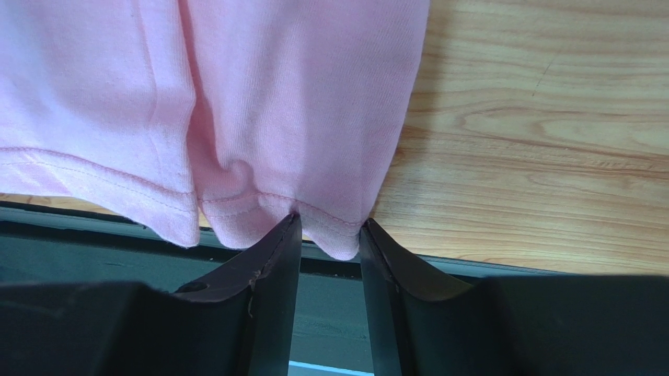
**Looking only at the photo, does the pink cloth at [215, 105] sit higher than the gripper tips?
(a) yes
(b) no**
a

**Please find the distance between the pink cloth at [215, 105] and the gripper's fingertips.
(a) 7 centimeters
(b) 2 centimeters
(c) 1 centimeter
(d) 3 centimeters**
a

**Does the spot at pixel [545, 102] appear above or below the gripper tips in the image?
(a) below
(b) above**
b

